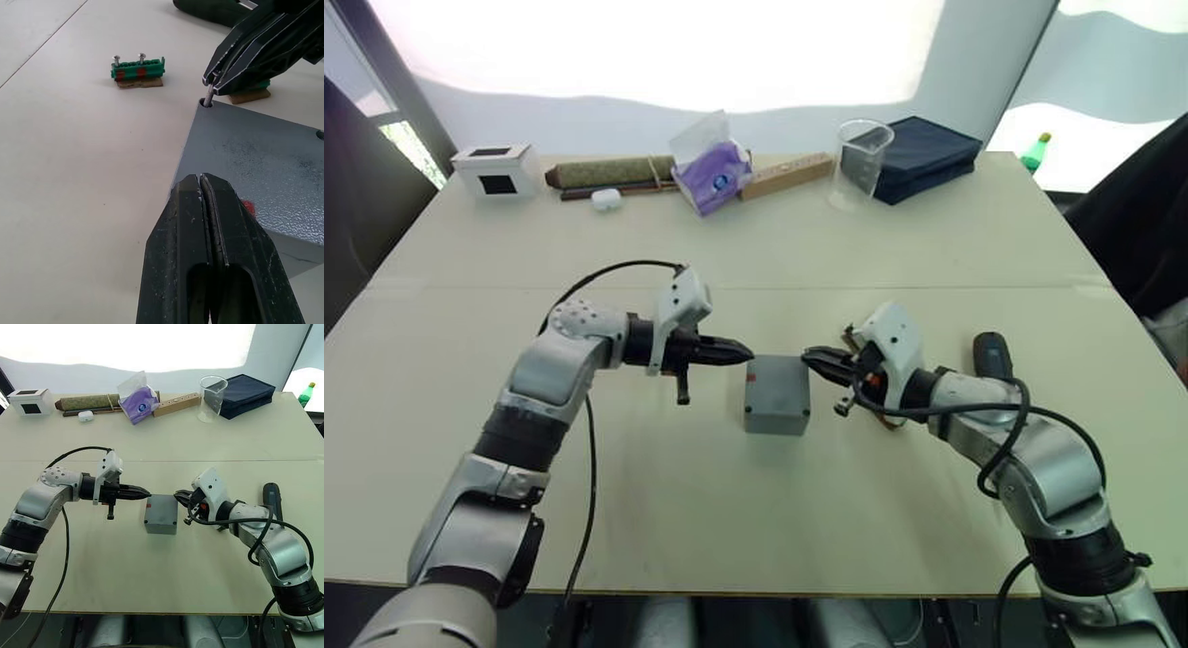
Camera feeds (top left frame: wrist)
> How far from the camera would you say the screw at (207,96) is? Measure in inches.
Approximately 5.5 inches
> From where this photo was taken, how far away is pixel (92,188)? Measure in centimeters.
Approximately 18.1 centimeters
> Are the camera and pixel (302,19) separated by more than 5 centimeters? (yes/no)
Yes
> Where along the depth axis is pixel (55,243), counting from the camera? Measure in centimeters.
Approximately 15.6 centimeters
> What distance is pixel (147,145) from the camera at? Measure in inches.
Approximately 8.2 inches
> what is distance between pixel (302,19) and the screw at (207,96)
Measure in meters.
Approximately 0.058 meters
